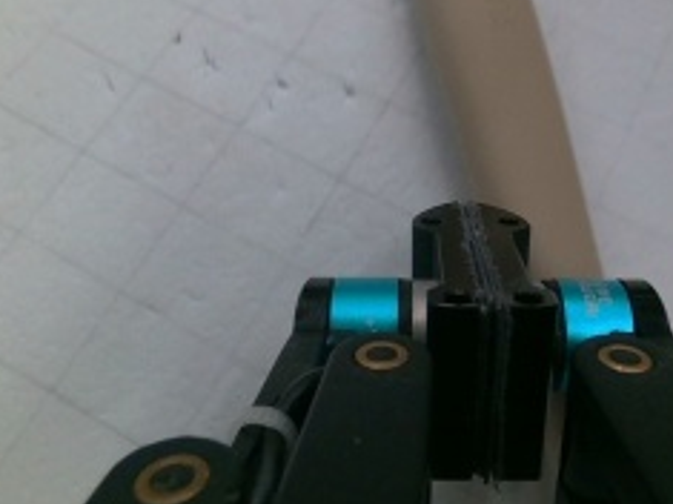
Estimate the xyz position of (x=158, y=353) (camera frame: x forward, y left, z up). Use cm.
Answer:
(11.5, 3.1, -1.8)

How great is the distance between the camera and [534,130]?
0.111m

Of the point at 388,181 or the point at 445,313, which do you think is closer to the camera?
the point at 445,313

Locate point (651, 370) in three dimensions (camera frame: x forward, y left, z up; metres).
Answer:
(0.062, -0.033, -0.012)

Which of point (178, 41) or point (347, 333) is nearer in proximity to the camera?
point (347, 333)

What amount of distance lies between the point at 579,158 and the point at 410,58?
4.2 cm

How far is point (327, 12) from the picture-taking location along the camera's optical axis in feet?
0.449

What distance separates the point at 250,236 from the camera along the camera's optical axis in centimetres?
12.1

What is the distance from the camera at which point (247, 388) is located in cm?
11.2

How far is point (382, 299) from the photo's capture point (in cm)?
7.7

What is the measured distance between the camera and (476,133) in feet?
0.365

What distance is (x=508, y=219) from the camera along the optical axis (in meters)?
0.091

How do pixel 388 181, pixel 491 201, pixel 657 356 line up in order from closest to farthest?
pixel 657 356, pixel 491 201, pixel 388 181

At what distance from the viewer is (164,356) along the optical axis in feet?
0.375

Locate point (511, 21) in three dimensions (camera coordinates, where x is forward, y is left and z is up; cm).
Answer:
(12.9, -3.8, 5.0)

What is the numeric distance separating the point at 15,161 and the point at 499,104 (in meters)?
0.095

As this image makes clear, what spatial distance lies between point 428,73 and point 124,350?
0.266 ft

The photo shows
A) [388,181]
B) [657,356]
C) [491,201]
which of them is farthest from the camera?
[388,181]

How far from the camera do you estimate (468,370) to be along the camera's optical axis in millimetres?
72

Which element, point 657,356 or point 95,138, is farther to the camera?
point 95,138

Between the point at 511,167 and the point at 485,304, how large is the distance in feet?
0.134

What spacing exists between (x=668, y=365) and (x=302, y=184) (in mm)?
78
